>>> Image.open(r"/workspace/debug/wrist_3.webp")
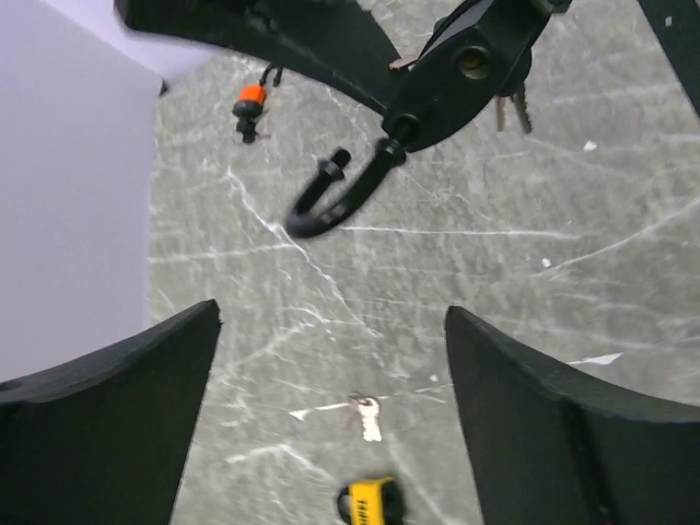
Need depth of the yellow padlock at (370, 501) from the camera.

I'd estimate 0.370m.

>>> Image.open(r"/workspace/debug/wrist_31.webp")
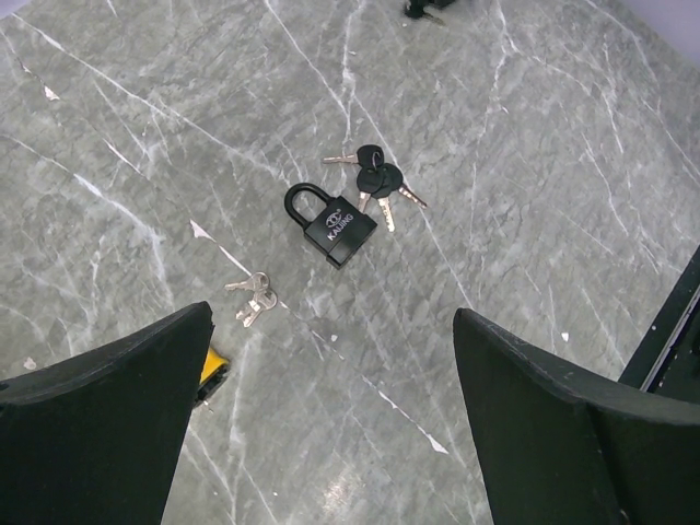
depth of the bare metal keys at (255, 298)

0.397m or so.

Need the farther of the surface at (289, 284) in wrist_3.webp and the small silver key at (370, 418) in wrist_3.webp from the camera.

The surface at (289, 284) in wrist_3.webp, by depth.

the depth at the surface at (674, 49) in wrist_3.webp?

Close to 0.346m.

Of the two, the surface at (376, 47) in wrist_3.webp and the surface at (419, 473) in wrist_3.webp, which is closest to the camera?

I'd say the surface at (376, 47) in wrist_3.webp.

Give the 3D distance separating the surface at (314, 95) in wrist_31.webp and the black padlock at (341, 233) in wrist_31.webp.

Estimated: 0.164m.

